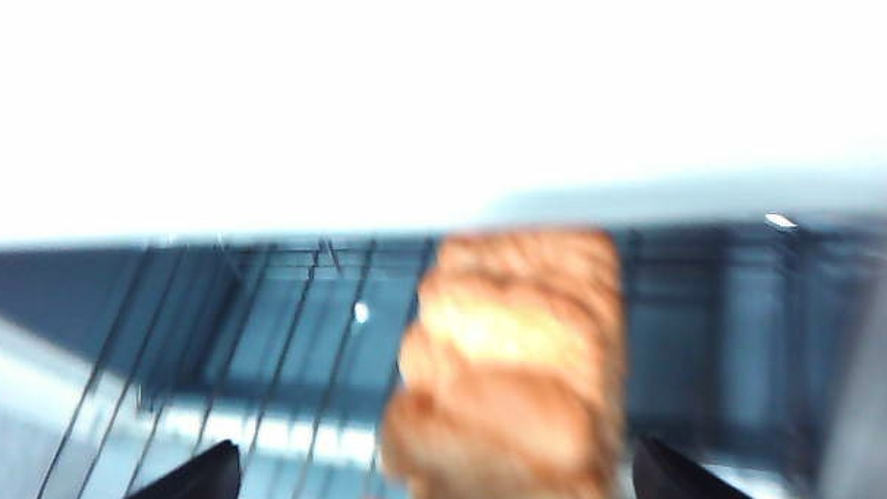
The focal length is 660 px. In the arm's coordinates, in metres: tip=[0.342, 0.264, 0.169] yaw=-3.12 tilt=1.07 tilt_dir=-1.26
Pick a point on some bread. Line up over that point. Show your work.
Bread: at (505, 435)
Where the gripper would land: (480, 491)
Error right in the picture ~ 0.006 m
Error up in the picture ~ 0.011 m
Picture right, in the arm's axes = (cos(yaw), sin(yaw)) = (cos(-3.12), sin(-3.12)) = (-1.000, -0.022)
Picture up, in the arm's axes = (-sin(yaw), cos(yaw)) = (0.022, -1.000)
Move = error right * picture right + error up * picture up = 0.006 * (-1.000, -0.022) + 0.011 * (0.022, -1.000) = (-0.006, -0.011) m
Target = tip + move = (0.342, 0.264) + (-0.006, -0.011) = (0.336, 0.253) m
Distance to move = sqrt((-0.006)**2 + (-0.011)**2) = 0.013 m
Lined up already (within 0.02 m)? 0.013 < 0.02, so yes
